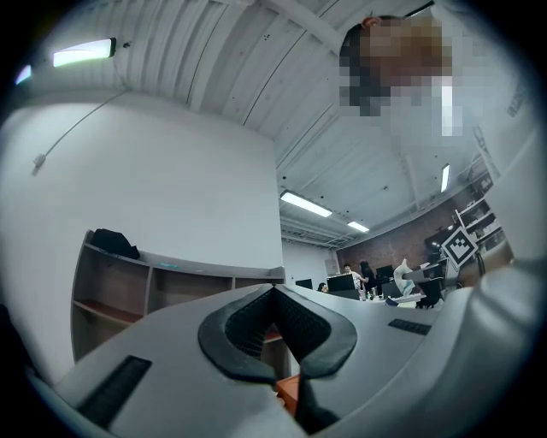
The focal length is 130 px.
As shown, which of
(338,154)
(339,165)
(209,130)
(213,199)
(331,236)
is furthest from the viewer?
(331,236)

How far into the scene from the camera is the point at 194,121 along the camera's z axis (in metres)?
0.93

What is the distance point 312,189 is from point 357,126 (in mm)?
1378

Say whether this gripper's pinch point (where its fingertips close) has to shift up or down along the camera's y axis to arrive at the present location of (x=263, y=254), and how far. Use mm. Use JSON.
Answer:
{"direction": "down", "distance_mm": 163}

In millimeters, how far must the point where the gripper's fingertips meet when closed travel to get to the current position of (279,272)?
583

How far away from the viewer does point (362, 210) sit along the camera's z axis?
3.22 meters

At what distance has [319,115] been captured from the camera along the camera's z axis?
1.28m

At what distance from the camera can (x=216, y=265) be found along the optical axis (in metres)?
0.58

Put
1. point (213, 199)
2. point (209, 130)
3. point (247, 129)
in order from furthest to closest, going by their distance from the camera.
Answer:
point (247, 129), point (209, 130), point (213, 199)

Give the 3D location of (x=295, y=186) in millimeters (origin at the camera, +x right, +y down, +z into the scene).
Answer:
(423, -611, 2422)

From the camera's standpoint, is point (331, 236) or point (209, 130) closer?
point (209, 130)

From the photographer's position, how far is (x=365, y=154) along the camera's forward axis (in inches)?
68.18

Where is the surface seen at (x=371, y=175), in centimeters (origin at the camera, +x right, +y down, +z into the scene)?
(194.0, -84.9, 212.8)

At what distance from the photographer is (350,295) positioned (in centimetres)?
191.2

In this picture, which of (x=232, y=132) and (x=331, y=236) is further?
(x=331, y=236)

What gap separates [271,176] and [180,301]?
1103mm

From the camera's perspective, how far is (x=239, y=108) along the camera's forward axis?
47.24 inches

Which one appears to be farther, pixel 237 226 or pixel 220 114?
pixel 220 114

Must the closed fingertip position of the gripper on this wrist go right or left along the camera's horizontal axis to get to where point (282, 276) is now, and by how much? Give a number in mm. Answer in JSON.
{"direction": "right", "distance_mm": 38}

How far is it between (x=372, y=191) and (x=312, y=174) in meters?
1.64

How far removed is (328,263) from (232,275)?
16.430 ft

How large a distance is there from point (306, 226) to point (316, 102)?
289.6 centimetres

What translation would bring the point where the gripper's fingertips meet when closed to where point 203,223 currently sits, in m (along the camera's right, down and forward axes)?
(-0.376, -0.026, 0.525)

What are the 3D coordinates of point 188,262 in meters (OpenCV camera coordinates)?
(-0.390, 0.201, 0.515)

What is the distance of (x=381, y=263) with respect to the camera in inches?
146.44

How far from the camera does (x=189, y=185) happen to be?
2.215 feet

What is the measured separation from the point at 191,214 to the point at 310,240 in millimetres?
4364
